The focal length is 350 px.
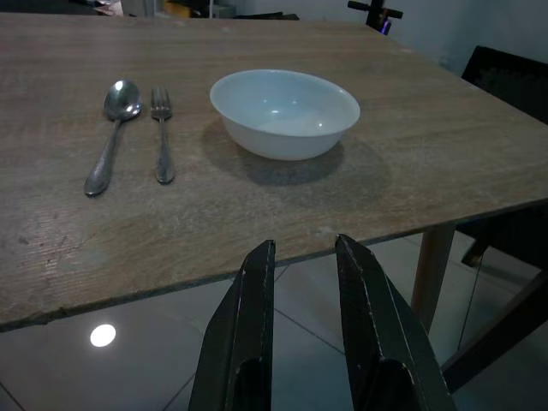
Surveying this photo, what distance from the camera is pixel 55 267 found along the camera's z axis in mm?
211

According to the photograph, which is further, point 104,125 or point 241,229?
point 104,125

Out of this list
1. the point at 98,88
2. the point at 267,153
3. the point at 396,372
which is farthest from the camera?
the point at 98,88

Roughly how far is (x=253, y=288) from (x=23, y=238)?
215 millimetres

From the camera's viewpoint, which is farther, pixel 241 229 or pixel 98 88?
pixel 98 88

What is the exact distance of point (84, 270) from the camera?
0.696ft

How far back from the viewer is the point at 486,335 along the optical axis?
0.728 m

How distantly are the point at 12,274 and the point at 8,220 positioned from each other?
51 millimetres

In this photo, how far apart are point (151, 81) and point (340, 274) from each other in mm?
411

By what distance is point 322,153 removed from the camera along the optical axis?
322 millimetres

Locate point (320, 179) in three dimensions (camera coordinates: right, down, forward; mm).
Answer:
(39, -23, 310)

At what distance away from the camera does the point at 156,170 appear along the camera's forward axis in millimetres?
294

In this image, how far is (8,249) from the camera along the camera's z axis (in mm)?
217

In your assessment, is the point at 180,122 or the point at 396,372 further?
the point at 180,122

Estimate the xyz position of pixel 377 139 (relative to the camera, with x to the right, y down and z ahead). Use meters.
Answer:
(0.110, -0.071, 0.378)

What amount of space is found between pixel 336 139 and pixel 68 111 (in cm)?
27.6

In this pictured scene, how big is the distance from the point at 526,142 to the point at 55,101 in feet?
1.791

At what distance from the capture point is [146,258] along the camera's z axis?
0.737 feet

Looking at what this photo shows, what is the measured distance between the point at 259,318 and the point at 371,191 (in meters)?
0.248

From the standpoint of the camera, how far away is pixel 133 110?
1.167 feet

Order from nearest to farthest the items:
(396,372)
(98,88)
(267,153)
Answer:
(396,372), (267,153), (98,88)

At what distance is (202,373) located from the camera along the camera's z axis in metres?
0.065

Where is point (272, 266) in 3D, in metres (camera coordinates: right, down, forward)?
(-0.001, 0.017, 0.096)
